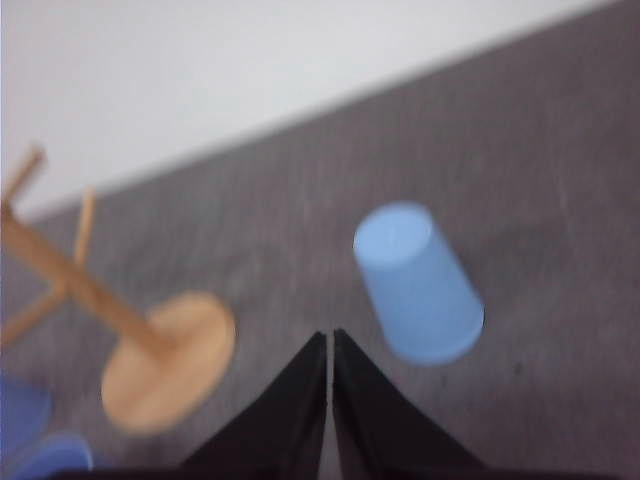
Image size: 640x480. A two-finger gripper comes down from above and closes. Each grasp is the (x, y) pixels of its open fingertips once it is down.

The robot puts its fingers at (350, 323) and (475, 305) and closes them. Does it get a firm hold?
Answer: No

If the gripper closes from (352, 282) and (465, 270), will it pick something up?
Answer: Yes

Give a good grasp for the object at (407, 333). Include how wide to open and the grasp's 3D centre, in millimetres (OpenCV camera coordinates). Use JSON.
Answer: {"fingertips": [[355, 292], [465, 247]], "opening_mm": 84, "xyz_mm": [58, 23, 324]}

